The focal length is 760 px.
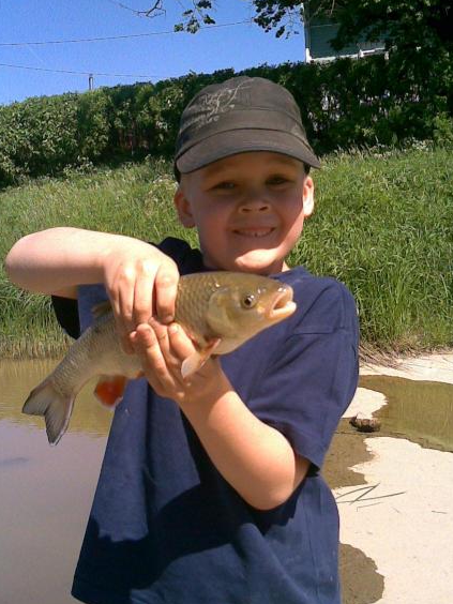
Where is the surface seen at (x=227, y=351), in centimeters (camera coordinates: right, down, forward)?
(0, 9, 133)

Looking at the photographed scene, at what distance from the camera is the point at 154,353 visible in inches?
51.6

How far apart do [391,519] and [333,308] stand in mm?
2565

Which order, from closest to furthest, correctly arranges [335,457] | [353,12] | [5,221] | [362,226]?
[335,457], [362,226], [5,221], [353,12]

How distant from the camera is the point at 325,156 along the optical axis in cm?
1388

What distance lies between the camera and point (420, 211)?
853 cm

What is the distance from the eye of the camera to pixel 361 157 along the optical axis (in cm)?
1193

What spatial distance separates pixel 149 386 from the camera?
1761 millimetres

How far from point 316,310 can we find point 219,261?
29 centimetres

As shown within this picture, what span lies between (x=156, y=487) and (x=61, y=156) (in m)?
21.6

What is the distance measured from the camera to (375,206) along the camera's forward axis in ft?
29.3

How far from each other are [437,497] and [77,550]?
75.7 inches

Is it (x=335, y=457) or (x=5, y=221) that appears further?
(x=5, y=221)

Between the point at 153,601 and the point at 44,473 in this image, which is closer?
the point at 153,601

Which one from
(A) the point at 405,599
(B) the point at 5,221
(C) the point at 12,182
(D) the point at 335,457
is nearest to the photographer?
(A) the point at 405,599

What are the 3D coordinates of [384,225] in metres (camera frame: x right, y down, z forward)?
(1.74, -0.84, 8.45)

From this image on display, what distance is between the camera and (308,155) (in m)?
1.70

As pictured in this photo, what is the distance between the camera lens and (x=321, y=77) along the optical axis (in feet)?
53.6

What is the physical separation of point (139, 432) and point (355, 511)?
2.56 m

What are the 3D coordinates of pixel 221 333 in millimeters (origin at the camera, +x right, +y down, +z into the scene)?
(-9, 55, 1310)

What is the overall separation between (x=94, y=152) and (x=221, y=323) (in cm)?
2098

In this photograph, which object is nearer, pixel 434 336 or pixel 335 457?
pixel 335 457

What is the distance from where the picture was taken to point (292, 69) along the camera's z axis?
17.1 metres
